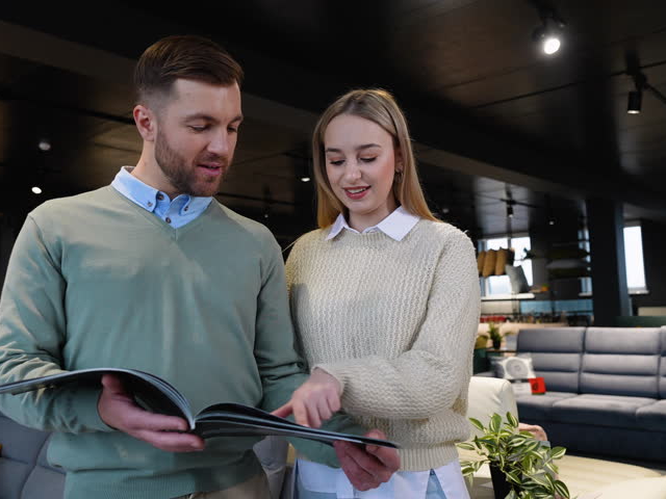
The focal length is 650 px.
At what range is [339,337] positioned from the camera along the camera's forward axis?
1208mm

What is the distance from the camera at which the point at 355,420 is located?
1.17 metres

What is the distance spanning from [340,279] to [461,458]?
7.02 ft

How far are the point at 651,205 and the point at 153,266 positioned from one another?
1128cm

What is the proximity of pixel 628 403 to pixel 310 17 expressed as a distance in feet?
12.6

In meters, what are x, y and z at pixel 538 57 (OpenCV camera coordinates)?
(1.50, -1.40, 4.75)

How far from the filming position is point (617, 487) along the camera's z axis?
216cm

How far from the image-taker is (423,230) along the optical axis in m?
1.26

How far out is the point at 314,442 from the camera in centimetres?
114

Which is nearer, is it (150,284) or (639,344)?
(150,284)

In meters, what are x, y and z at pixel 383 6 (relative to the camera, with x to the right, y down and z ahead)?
(0.29, -1.42, 3.80)

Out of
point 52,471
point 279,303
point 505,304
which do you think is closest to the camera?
point 279,303

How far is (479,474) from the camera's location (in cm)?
296

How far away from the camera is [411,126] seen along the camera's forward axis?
5.64 meters

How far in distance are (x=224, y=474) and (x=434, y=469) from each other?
1.27 ft

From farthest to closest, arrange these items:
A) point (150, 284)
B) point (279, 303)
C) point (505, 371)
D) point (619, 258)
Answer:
point (619, 258)
point (505, 371)
point (279, 303)
point (150, 284)

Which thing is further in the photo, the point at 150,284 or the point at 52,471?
the point at 52,471

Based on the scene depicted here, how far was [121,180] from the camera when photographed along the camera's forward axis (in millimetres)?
1109

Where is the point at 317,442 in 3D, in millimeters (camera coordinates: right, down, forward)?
(-27, 337, 1131)

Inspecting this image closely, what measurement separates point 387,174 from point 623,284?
29.7 ft

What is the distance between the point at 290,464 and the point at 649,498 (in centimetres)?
135

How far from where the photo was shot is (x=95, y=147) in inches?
265

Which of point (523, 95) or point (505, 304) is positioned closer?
point (523, 95)
